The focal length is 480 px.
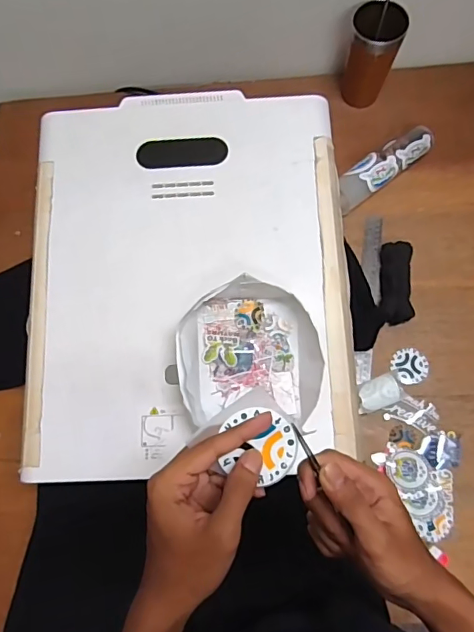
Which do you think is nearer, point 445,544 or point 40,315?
point 40,315

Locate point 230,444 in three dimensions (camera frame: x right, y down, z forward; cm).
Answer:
(-0.5, 9.2, 34.2)

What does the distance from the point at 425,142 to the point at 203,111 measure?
1.225 ft

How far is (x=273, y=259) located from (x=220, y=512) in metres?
0.359

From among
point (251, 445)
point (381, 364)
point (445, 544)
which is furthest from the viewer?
point (381, 364)

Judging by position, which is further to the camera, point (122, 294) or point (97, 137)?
point (97, 137)

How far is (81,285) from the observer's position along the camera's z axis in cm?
60.9

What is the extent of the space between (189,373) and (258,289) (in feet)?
0.431

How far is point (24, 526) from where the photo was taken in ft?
2.224

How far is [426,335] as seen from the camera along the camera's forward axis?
29.62 inches

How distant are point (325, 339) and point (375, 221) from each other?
31.6cm

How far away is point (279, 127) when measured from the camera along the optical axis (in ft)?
2.177

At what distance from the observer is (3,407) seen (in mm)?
733

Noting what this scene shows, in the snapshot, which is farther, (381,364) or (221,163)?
(381,364)

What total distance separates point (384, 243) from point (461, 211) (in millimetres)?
147

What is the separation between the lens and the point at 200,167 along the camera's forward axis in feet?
2.151

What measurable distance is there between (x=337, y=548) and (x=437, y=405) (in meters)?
0.415

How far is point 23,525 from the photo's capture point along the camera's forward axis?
2.224 feet

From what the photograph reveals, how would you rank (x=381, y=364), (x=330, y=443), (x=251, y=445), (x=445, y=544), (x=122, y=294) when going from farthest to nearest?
(x=381, y=364) → (x=445, y=544) → (x=122, y=294) → (x=330, y=443) → (x=251, y=445)

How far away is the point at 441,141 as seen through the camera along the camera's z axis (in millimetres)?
862

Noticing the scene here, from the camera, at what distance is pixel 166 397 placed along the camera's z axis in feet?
1.870

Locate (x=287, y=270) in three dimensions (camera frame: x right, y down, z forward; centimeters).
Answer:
(6.2, -5.7, 60.9)

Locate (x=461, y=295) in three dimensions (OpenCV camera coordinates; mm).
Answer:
(346, -31, 761)
